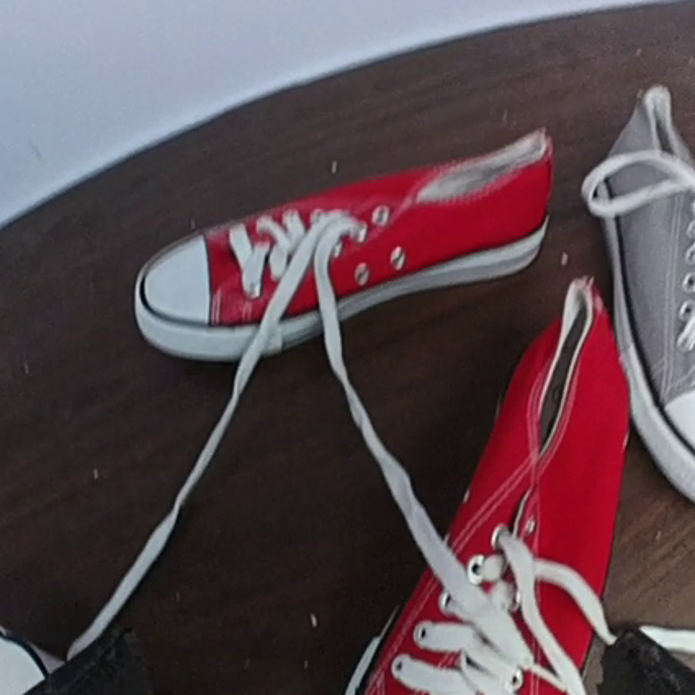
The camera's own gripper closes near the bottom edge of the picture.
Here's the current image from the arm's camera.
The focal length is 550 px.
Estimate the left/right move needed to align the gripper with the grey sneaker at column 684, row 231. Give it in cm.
right by 16.5
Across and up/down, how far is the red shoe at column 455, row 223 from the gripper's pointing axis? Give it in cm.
right by 4.2; up by 4.8
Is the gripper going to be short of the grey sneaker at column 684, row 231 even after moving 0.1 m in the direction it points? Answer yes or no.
Yes.
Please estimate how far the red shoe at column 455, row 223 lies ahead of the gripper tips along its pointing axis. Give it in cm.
22.6
